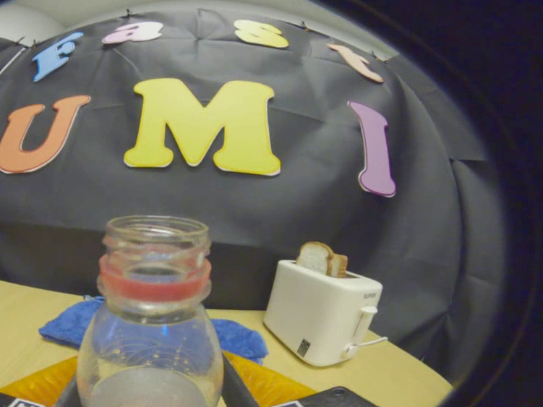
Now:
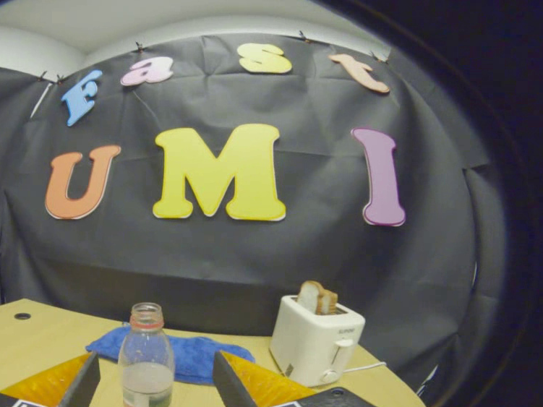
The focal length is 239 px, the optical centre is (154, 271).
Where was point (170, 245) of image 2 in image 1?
[143, 199]
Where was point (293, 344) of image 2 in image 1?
[305, 314]
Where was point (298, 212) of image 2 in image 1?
[292, 170]
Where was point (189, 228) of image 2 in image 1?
[168, 179]
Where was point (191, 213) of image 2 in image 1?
[171, 162]
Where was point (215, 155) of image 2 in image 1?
[203, 104]
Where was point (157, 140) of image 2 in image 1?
[136, 88]
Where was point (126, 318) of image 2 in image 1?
[88, 290]
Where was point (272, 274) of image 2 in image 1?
[264, 234]
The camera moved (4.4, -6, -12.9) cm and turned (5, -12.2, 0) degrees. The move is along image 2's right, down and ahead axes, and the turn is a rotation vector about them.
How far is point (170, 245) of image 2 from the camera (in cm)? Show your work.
Match in image 1: (143, 199)
Lens distortion: too large to triangulate
Depth ≈ 66.5 cm
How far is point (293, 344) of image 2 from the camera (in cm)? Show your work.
Match in image 1: (305, 314)
Lens distortion: too large to triangulate
Depth ≈ 39.9 cm
